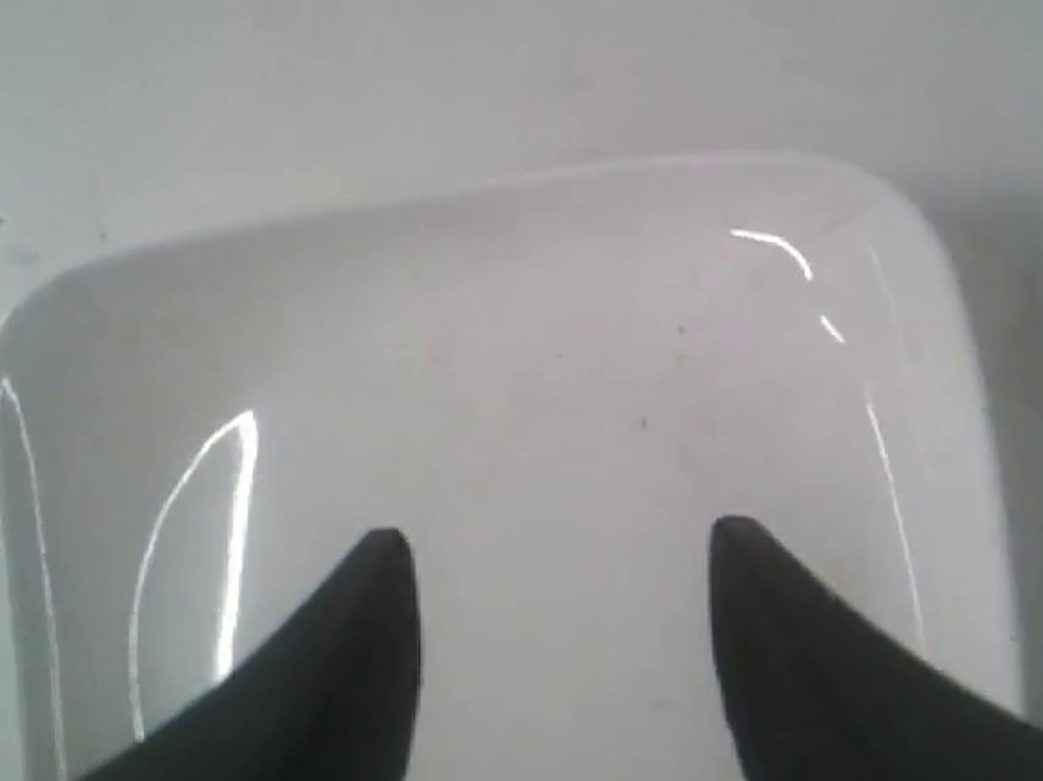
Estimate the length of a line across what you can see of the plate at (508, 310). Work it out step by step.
Real size ≈ 26.1 cm
Opposite edges: (14, 596), (997, 484)
Apparent size = √((997 − 14)² + (596 − 484)²) = 989 px
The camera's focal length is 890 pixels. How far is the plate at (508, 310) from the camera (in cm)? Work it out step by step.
Depth = focal length × real size / apparent size = 890 × 26.1 / 989 = 23.5 cm
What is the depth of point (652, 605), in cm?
21.8
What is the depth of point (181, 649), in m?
0.246
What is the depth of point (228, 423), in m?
0.247
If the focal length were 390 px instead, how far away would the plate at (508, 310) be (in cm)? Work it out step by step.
Depth = focal length × real size / apparent size = 390 × 26.1 / 989 = 10.3 cm
